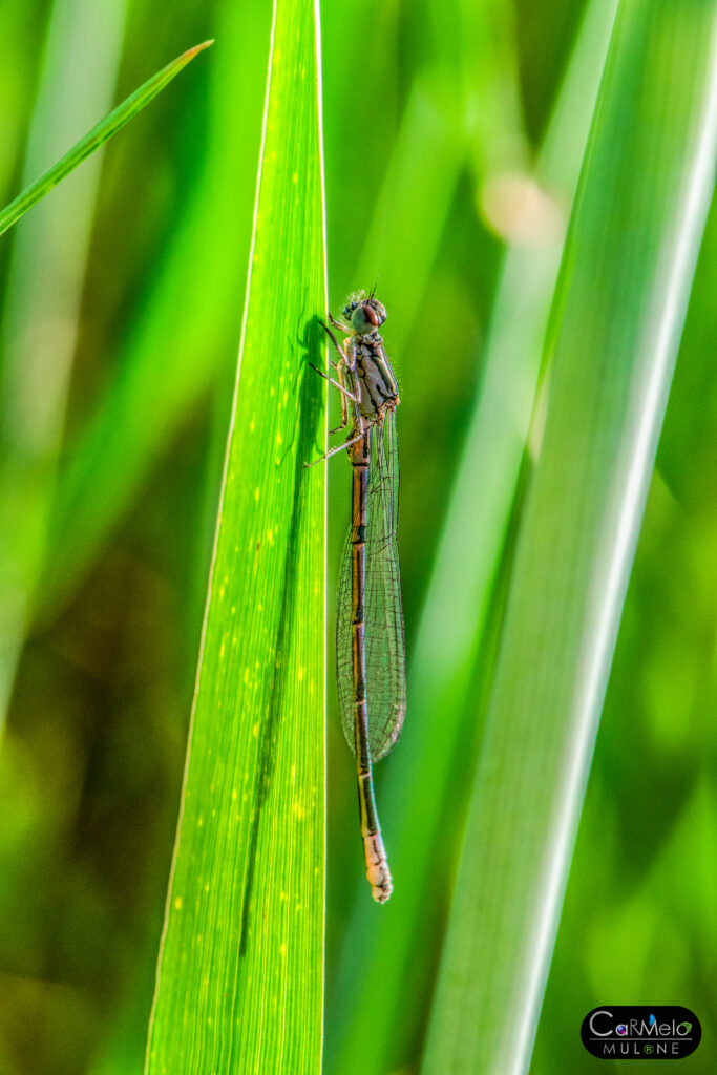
### Which one is closer to the lens, pixel (555, 664) or pixel (172, 561), in this image?
pixel (555, 664)

### The damselfly located at (368, 567) is how far from the camera? Use cm.
5

### How far into the scene is pixel (381, 587), counting from the camera? Use cm.
5

### From the camera, how far is pixel (192, 122)? Use cm.
5

### How far is pixel (192, 122) located from the damselfly located at (368, 567)? Use cm.
3

### Tell me how far it is between pixel (555, 664) and pixel (172, 561). Use cm.
3

